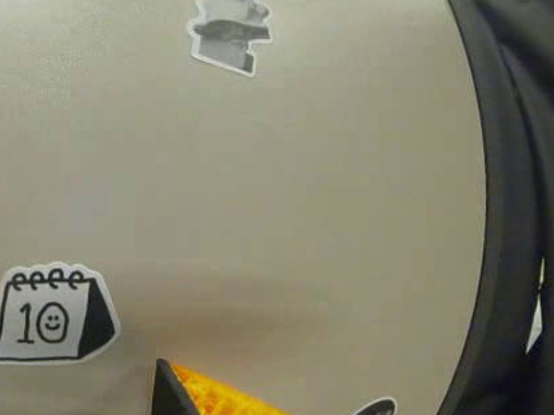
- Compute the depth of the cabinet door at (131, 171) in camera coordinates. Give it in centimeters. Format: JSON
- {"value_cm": 14.8}
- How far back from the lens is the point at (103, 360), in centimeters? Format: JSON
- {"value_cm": 14.3}
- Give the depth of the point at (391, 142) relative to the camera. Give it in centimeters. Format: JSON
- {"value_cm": 22.1}
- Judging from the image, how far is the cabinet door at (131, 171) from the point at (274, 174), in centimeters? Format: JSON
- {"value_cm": 6.1}
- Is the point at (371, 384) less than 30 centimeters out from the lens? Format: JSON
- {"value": true}
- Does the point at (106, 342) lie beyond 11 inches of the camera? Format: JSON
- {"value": false}
